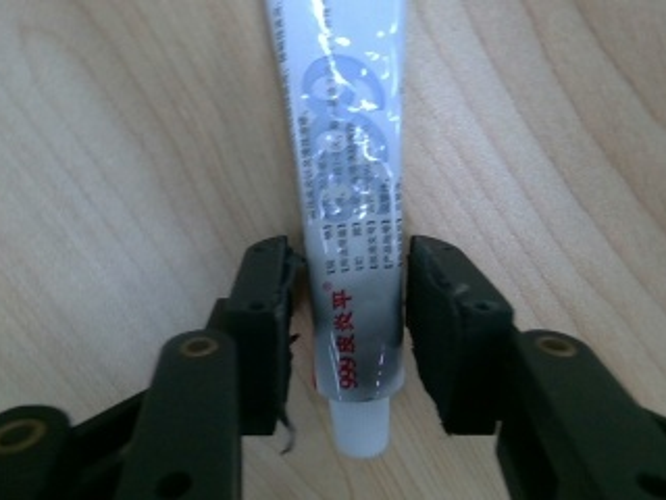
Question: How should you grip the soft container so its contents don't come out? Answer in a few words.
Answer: Gently, without squeezing hard.

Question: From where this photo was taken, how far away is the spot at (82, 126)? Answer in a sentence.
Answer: The distance from the camera to the spot at (82, 126) is 0.095 m.

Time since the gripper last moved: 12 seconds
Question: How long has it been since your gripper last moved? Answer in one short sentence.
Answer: My gripper last moved 12 seconds ago.

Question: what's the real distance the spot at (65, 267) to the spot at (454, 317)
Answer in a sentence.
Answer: A straight line from the spot at (65, 267) to the spot at (454, 317) would be 0.089 m long.

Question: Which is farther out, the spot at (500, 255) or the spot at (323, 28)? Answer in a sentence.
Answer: Of the spot at (500, 255) and the spot at (323, 28), the one farther from the camera is the spot at (500, 255).

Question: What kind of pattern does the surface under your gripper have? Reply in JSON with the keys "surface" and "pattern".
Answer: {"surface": "tabletop", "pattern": "wood grain"}

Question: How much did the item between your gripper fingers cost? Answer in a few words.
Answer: I can't tell its price.

